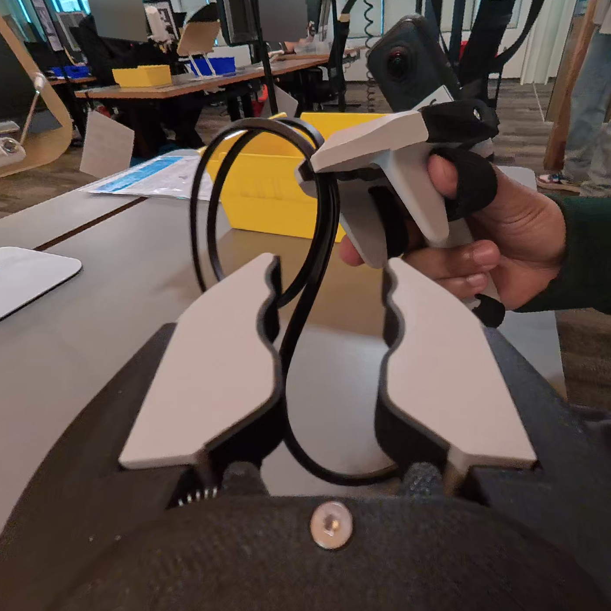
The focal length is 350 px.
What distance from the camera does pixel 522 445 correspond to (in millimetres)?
62

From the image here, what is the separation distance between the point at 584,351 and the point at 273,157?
1.266m

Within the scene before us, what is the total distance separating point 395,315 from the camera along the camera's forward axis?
0.313ft

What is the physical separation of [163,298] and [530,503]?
0.357 meters

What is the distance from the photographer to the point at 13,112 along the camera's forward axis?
0.330 meters

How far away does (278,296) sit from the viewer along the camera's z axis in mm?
129

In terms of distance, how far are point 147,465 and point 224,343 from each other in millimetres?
31

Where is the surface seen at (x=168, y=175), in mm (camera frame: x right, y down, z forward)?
(-253, -249, 677)

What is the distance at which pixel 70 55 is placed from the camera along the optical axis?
3.573 metres

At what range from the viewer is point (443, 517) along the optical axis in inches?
2.00

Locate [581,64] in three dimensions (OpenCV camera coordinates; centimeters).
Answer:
(167.4, -146.9, 189.8)

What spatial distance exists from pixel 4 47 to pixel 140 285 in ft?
0.774

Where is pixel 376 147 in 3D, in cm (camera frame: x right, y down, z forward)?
(2.8, -6.3, 13.4)

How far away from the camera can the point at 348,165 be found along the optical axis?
5.39 inches

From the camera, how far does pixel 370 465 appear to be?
20.6cm

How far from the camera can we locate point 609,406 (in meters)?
0.947
